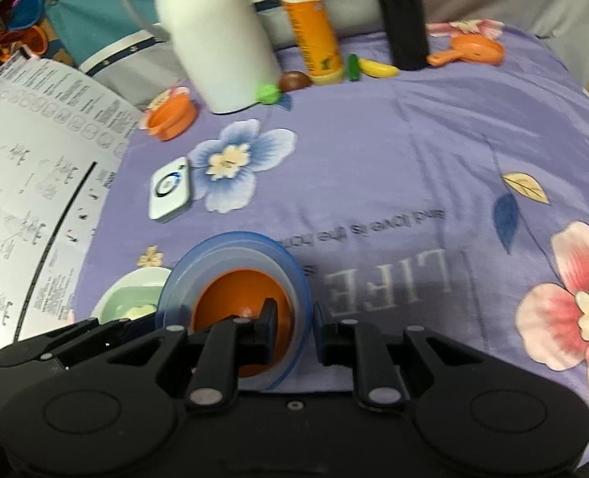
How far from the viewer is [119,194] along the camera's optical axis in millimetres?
440

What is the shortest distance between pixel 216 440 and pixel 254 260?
4.81 inches

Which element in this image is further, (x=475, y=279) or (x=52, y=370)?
(x=475, y=279)

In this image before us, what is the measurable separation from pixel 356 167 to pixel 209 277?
197mm

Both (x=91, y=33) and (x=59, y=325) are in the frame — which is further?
(x=91, y=33)

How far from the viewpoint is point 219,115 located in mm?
454

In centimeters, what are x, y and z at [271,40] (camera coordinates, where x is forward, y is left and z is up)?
(45.6, 4.0, 35.1)

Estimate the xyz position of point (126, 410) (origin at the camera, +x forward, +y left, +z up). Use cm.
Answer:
(4.6, 3.3, -3.4)

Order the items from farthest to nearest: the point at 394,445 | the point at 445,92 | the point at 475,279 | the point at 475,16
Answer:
the point at 475,16
the point at 445,92
the point at 475,279
the point at 394,445

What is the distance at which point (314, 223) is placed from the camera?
283 mm

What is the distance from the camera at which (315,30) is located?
1.062 ft

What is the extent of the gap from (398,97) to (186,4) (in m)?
0.307

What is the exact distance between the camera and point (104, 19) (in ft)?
1.418

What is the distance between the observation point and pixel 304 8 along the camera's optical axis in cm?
29.7

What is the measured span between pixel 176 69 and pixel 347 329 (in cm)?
63.8

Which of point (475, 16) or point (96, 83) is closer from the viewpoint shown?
point (475, 16)

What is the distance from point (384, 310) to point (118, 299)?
10.99 inches

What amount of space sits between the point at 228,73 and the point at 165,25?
124 mm

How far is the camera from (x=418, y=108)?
12.57 inches

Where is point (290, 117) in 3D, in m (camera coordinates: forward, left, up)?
(0.386, 0.005, 0.162)

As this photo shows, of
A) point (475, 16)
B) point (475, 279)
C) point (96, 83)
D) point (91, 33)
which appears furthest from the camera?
point (96, 83)

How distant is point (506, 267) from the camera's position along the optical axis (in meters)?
0.197

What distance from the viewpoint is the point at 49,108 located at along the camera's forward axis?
0.446 meters
